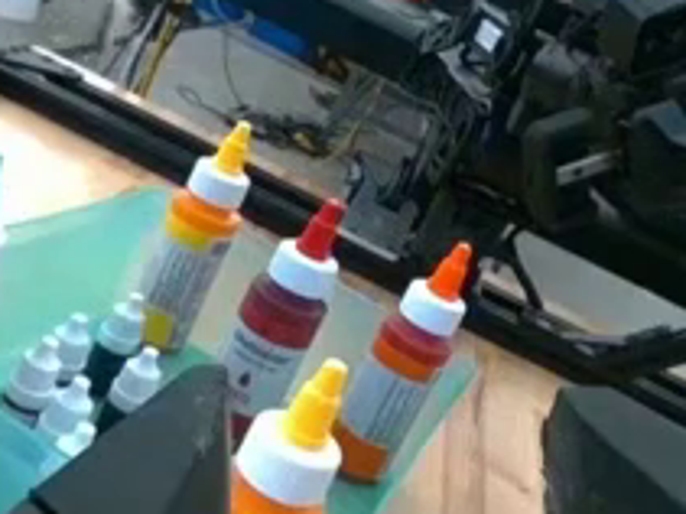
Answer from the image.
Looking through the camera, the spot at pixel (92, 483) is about 7.7 cm away.
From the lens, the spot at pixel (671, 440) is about 9.0 cm away.
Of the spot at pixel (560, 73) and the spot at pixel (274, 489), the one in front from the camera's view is the spot at pixel (274, 489).
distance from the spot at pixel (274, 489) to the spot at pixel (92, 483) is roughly 23.2 cm
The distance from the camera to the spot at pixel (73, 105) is 78.3 cm.
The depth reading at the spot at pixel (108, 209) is 49.0 cm.
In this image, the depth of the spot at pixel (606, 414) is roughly 9.7 cm.
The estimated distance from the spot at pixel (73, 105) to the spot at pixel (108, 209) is 32.1 cm.
